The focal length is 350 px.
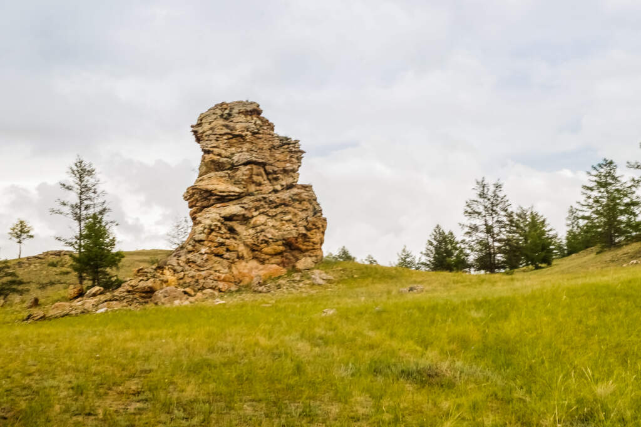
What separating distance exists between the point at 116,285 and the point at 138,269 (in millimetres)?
2757

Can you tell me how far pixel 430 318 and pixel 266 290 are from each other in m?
19.2

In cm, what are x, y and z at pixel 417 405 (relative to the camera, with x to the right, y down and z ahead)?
(154, 304, 560)

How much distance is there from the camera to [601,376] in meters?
6.25

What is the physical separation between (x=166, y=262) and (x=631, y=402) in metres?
31.5

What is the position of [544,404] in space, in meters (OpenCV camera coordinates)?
(3.44, 2.94, 5.42)

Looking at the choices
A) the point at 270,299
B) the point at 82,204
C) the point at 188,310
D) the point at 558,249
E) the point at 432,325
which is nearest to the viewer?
the point at 432,325

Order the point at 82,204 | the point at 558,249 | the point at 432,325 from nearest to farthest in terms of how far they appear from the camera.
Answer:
the point at 432,325 → the point at 82,204 → the point at 558,249

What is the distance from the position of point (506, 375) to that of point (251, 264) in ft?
91.6

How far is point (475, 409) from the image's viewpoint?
5.46 meters

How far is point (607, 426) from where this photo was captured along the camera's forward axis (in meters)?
4.77

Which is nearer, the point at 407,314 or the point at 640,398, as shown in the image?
the point at 640,398

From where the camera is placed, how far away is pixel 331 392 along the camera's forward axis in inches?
244

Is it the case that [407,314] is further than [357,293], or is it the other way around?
[357,293]

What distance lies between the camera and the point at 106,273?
33.1 metres

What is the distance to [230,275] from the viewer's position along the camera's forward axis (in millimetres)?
31109

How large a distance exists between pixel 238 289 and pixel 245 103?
22.5 m

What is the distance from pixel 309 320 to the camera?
13375 mm

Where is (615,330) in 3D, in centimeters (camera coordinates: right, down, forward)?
(735, 293, 881)

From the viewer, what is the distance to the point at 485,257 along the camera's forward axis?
47.5m

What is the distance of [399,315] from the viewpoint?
498 inches

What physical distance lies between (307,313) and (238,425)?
10913 millimetres

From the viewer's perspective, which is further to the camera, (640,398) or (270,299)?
(270,299)
